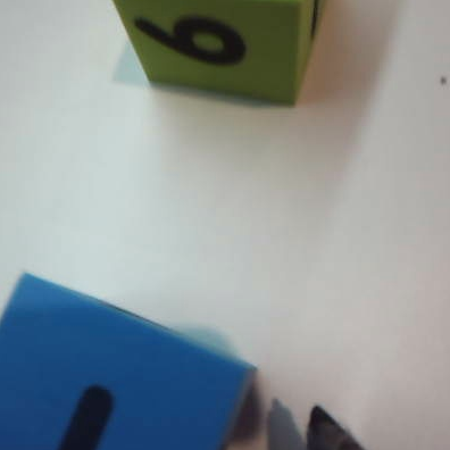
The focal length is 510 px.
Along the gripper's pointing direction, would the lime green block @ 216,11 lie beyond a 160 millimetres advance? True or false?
False.
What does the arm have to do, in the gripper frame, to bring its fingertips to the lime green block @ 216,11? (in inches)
Right by 0.9 inches, up by 2.5 inches, forward by 2.7 inches.
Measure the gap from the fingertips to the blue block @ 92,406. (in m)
0.004 metres.
